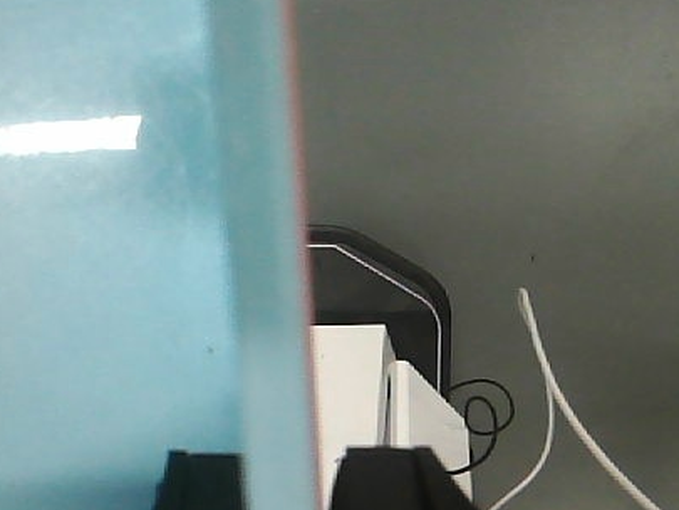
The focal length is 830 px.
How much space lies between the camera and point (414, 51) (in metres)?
0.978

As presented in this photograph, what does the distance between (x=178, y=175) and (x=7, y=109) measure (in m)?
0.034

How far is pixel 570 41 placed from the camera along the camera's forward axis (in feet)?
3.206

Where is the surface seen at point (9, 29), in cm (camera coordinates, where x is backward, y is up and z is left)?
(-16.1, 4.4, 6.4)

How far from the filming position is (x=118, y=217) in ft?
0.530

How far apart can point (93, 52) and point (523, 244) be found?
34.72 inches

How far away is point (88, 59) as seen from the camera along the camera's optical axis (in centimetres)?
16.0

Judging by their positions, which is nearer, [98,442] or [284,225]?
[284,225]

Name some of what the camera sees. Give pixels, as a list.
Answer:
- white cable (560,410)

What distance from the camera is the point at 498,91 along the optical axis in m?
0.981

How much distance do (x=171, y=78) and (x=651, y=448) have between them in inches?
37.95

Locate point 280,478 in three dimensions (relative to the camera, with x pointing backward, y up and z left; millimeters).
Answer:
(-73, -20, 5)

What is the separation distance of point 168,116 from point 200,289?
36 mm

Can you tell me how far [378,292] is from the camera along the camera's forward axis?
40.56 inches

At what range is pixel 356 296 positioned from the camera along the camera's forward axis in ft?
3.442

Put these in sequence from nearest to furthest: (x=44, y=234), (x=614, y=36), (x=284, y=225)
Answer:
(x=284, y=225), (x=44, y=234), (x=614, y=36)

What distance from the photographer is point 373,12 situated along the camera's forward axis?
0.982 m

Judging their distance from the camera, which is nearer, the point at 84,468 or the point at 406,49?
the point at 84,468
